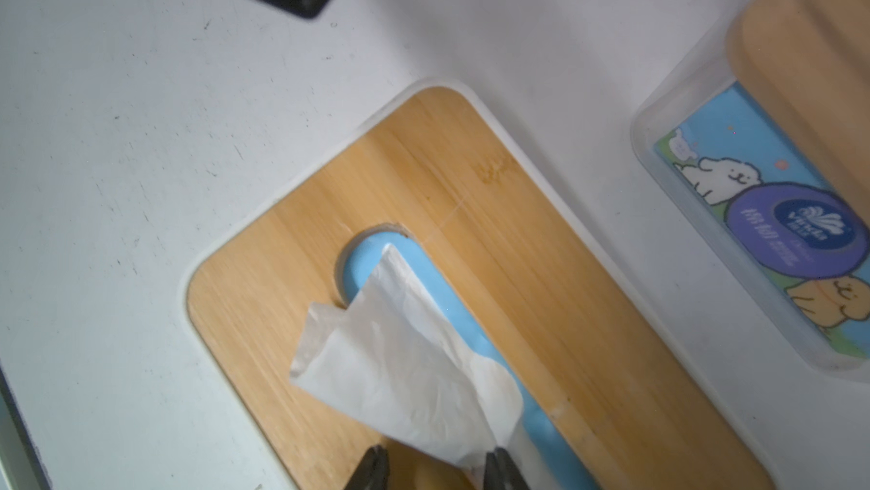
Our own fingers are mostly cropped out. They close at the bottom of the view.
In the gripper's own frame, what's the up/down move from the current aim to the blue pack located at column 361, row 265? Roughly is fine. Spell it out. four centimetres up
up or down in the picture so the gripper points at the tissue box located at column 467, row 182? up
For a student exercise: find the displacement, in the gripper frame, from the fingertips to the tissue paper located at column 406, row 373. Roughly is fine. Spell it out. one centimetre left, three centimetres up, one centimetre forward
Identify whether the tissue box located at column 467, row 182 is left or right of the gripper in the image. right
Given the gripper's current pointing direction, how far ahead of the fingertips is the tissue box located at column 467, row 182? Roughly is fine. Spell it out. five centimetres
